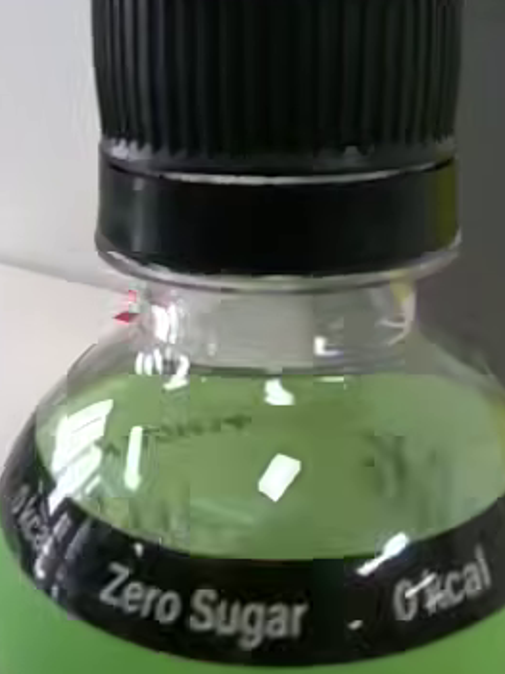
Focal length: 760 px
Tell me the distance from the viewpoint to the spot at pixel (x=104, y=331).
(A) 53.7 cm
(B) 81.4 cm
(A) 53.7 cm

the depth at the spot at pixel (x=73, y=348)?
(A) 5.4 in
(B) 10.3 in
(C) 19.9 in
(C) 19.9 in

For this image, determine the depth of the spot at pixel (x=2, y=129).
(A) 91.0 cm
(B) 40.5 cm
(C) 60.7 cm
(C) 60.7 cm

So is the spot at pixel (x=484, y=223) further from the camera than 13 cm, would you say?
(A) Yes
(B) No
(A) Yes

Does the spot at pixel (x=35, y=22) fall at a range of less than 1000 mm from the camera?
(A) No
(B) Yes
(B) Yes

